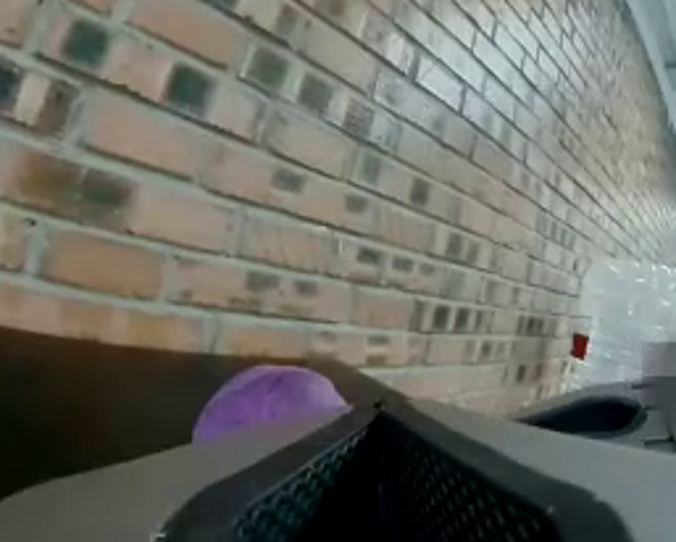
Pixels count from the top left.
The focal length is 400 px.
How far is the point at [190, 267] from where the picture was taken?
40.2 cm.

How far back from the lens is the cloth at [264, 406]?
23.1 cm.

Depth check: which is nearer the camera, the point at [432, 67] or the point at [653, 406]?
The point at [653, 406].

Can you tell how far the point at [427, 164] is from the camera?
58.1 cm.

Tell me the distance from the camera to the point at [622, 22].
113.2 cm.

